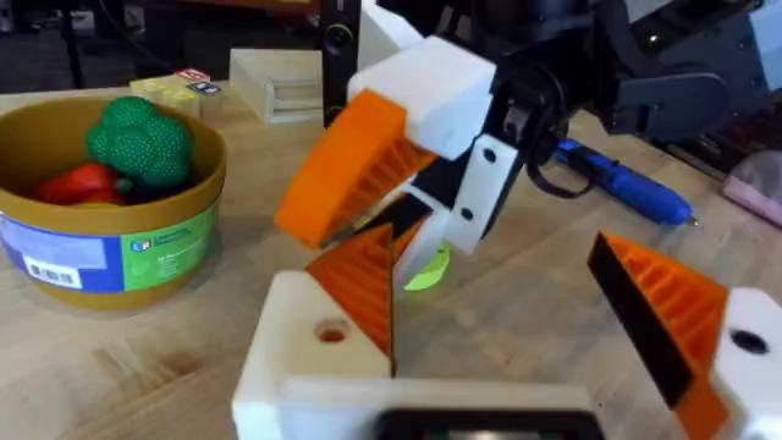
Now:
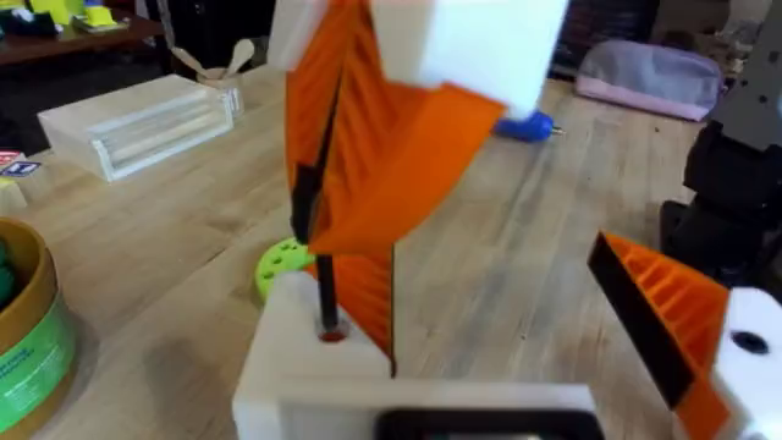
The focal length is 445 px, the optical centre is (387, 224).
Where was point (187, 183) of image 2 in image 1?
hidden
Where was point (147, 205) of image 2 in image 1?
[289, 154]
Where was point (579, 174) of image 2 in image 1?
[703, 272]
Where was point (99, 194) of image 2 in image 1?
[254, 131]
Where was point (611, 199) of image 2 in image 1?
hidden
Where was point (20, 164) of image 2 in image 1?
[205, 84]
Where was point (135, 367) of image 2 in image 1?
[246, 282]
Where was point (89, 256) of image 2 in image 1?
[234, 178]
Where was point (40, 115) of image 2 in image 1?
[233, 50]
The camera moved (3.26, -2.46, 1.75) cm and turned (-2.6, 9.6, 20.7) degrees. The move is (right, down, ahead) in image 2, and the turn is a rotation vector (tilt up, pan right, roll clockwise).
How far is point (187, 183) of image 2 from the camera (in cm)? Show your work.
Match in image 1: hidden, so can't triangulate
Depth by eye: about 52.2 cm
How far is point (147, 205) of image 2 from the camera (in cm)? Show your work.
Match in image 1: (289, 154)
Lens distortion: small
With the camera's turn undone = (289, 154) rotated by (2.6, -9.6, -20.7) degrees = (184, 185)
Disparity in x = 184 - 147 = 37 px
Pixels from centre = 184 - 387 = -203 px
Depth = (focal length * move right - pixels from centre * move ahead) / disparity = (445 * 3.26 - (-203) * 1.75) / 37 = (1450.7 - (-355.25)) / 37 = 1805.95 / 37 = 48.8 cm
